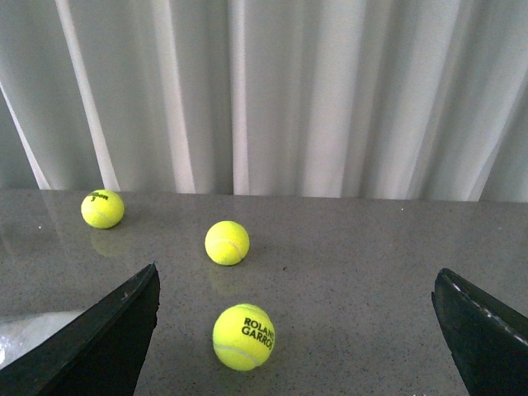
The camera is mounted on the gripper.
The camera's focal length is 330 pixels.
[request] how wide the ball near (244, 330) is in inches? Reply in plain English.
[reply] In reality, the ball near (244, 330) is 2.6 in wide.
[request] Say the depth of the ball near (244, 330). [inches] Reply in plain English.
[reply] The ball near (244, 330) has a depth from the camera of 13.1 in.
